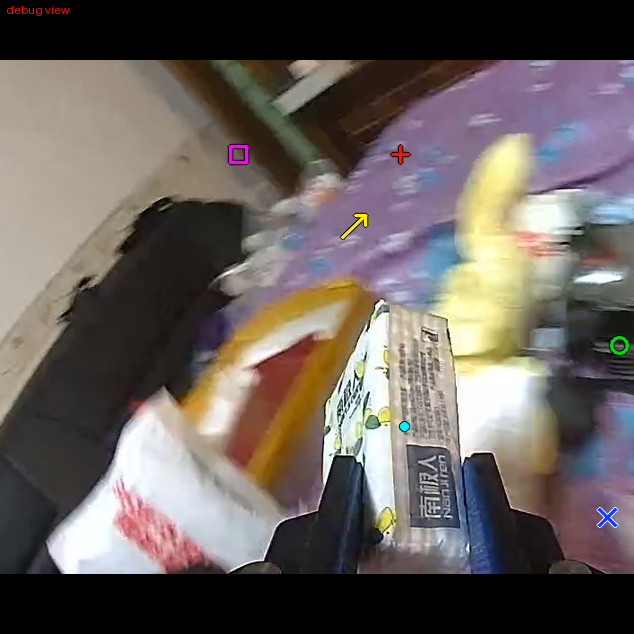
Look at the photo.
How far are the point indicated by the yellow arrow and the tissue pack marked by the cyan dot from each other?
0.512 m
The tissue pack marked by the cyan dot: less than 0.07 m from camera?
Nope
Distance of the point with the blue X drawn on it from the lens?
0.172 m
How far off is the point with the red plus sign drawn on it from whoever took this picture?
0.699 m
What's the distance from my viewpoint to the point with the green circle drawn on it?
0.192 m
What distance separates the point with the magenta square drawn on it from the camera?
2.021 m
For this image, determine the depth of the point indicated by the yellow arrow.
0.611 m
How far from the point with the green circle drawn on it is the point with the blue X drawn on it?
0.068 m
